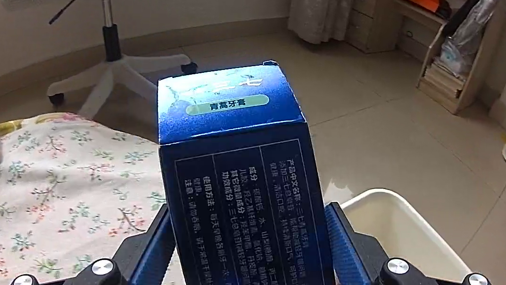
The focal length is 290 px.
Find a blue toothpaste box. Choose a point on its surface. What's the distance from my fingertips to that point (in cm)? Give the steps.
Where the fingertips would meet: pixel (250, 213), depth ≈ 13.1 cm
Blue toothpaste box: pixel (236, 156), depth ≈ 10.1 cm
Ahead = object depth − fingertip depth = 10.1 − 13.1 = -3.0 cm
Right of the fingertips ≈ -0.5 cm
Down from the fingertips ≈ -2.8 cm
Total distance = √(ahead² + right² + down²) = √((-3.0)² + (-0.5)² + (-2.8)²) = 4.1 cm
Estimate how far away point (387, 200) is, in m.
0.364
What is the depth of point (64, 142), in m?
0.401
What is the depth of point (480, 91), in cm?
115.8
